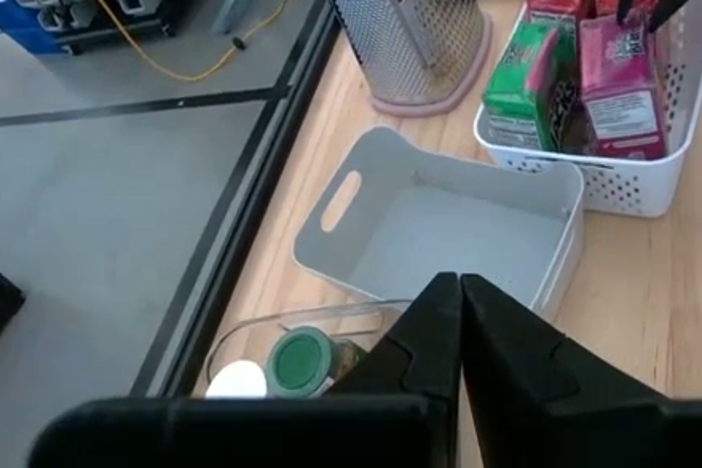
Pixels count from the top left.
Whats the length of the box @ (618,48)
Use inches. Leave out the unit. 3.7
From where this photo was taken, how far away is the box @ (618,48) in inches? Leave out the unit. 12.8
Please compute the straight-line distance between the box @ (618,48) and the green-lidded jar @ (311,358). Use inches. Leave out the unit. 10.6
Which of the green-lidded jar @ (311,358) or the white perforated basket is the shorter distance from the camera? green-lidded jar
